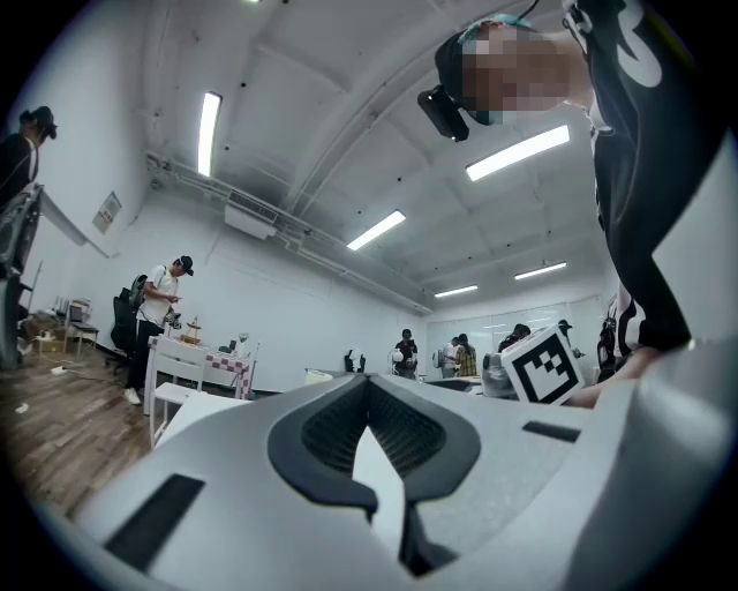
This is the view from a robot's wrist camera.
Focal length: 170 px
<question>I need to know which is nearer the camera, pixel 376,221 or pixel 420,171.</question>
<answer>pixel 420,171</answer>
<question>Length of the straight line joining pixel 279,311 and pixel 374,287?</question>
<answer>241 cm</answer>
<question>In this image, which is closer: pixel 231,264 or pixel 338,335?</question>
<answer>pixel 231,264</answer>
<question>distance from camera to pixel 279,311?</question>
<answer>317 cm</answer>
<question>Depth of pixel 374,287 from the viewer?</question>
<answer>459 cm</answer>
